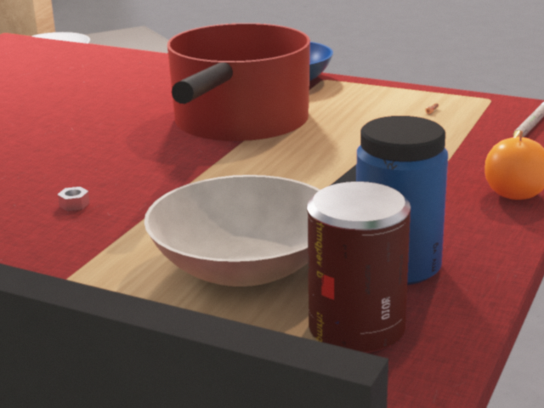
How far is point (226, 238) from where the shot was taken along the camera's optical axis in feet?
2.78

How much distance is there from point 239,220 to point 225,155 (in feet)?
0.63

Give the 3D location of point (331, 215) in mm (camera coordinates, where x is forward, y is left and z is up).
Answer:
(646, -41, -8)

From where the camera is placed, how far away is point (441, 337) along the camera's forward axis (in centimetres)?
70.2

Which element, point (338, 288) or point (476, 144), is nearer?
point (338, 288)

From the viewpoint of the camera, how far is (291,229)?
84.0cm

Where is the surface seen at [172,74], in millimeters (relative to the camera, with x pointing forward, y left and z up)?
(1097, 117, 152)

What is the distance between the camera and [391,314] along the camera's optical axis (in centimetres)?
67.4

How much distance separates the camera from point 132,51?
142.3 cm

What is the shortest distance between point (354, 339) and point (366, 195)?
0.346 ft

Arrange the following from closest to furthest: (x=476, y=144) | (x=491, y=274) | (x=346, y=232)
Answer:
(x=346, y=232) → (x=491, y=274) → (x=476, y=144)

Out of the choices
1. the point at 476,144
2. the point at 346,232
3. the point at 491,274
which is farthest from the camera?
the point at 476,144

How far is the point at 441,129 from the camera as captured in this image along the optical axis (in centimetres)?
74.3

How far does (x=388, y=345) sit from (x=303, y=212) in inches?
7.54

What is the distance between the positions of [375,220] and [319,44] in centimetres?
69.9

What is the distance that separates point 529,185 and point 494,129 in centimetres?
21.7

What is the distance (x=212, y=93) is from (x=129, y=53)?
39.9 centimetres

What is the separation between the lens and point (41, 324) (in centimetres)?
42.2

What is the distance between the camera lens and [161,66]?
4.424 ft

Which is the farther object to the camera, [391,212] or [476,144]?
[476,144]

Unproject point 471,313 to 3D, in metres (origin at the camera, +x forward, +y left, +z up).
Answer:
(0.732, -0.158, -0.086)

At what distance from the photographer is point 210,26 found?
3.858ft
